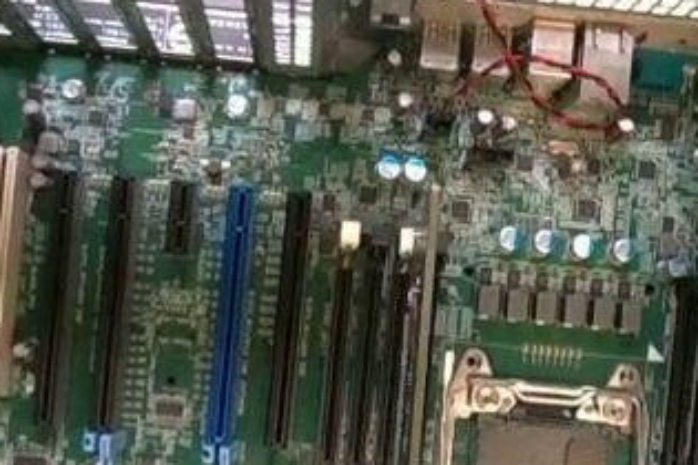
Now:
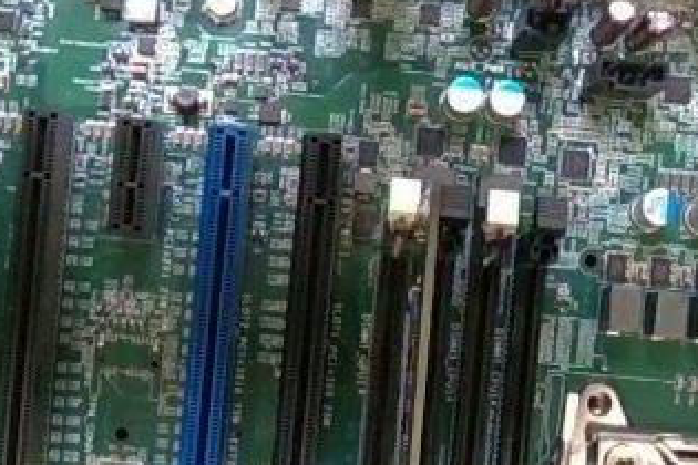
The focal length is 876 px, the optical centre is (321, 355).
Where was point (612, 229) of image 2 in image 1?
[483, 251]
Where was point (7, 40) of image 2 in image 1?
[99, 129]
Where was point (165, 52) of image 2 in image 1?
[199, 136]
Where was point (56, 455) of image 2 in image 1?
[129, 393]
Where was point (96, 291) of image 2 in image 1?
[155, 289]
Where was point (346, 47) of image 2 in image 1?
[315, 135]
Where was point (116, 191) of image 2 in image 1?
[170, 227]
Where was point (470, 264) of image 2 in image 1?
[392, 273]
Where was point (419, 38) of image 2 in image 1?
[362, 129]
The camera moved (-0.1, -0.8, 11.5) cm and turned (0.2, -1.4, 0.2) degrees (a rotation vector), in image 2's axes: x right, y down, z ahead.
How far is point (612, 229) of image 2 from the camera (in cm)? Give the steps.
Match in image 1: (483, 251)
Lens distortion: small
Corrected for the turn = (483, 251) rotated by (-0.2, 1.4, -0.2) degrees = (505, 253)
Disparity in x = 505 - 612 = -107 px
Pixels from centre = 505 - 321 = 184 px
Depth = (focal length * move right - pixels from centre * move ahead) / disparity = (876 * (-0.1) - 184 * 11.5) / (-107) = (-87.6 - 2116) / (-107) = -2203.6 / (-107) = 20.6 cm
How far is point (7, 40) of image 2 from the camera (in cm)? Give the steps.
Match in image 1: (99, 129)
Lens distortion: small
Corrected for the turn = (99, 129) rotated by (-0.2, 1.4, -0.2) degrees = (121, 134)
Disparity in x = 121 - 7 = 114 px
Pixels from centre = 121 - 321 = -200 px
Depth = (focal length * move right - pixels from centre * move ahead) / disparity = (876 * (-0.1) - (-200) * 11.5) / 114 = (-87.6 - (-2300)) / 114 = 2212.4 / 114 = 19.4 cm
